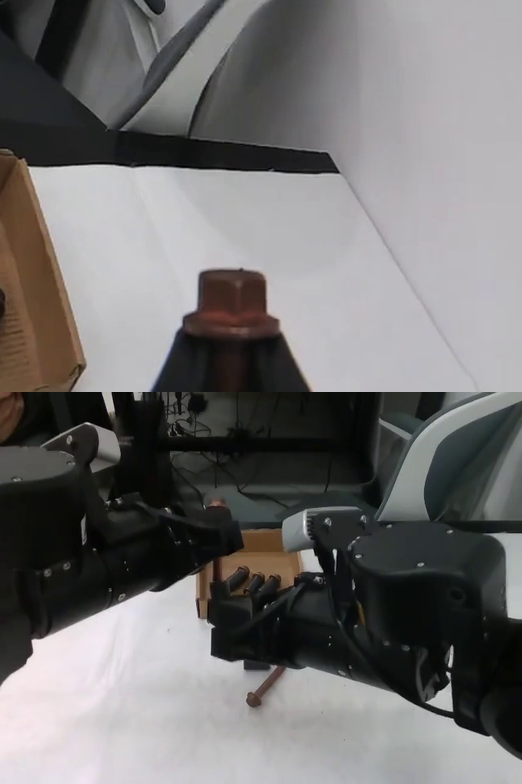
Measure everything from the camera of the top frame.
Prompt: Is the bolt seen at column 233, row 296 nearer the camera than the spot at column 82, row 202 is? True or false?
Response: true

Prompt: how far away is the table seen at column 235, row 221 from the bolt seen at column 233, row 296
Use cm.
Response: 41.2 centimetres

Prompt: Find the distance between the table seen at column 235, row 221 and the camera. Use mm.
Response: That's 515 millimetres.

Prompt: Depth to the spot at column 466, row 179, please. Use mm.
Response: I'd estimate 571 millimetres.

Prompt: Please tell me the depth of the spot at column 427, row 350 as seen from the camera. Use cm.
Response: It's roughly 52.5 centimetres from the lens.

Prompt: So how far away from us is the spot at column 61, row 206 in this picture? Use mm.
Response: Roughly 430 millimetres from the viewpoint.

